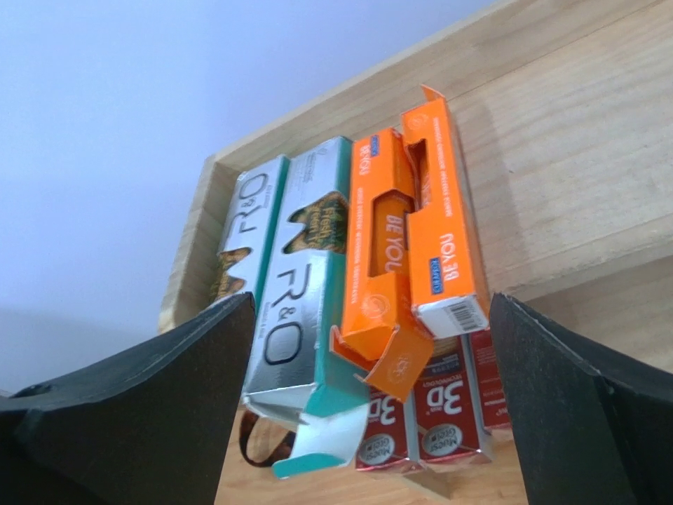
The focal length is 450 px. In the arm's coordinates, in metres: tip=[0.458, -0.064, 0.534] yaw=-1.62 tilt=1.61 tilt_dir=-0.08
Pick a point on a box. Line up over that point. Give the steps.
Box: pixel (382, 339)
Spot straight below the gripper: (480, 411)
Offset right in the picture ≈ -0.033 m
Offset up in the picture ≈ 0.030 m
Picture right, in the arm's axes = (cos(yaw), sin(yaw)) = (cos(-1.62), sin(-1.62)) = (-0.049, -0.999)
Picture up, in the arm's axes = (-sin(yaw), cos(yaw)) = (0.999, -0.049)
Move = offset right × picture right + offset up × picture up = -0.033 × (-0.049, -0.999) + 0.030 × (0.999, -0.049) = (0.032, 0.031) m
New position = tip + move = (0.458, -0.064) + (0.032, 0.031) = (0.490, -0.033) m
Distance to move = √(0.032² + 0.031²) = 0.045 m
Lined up before moving (within 0.02 m)? 0.045 ≥ 0.02, so no
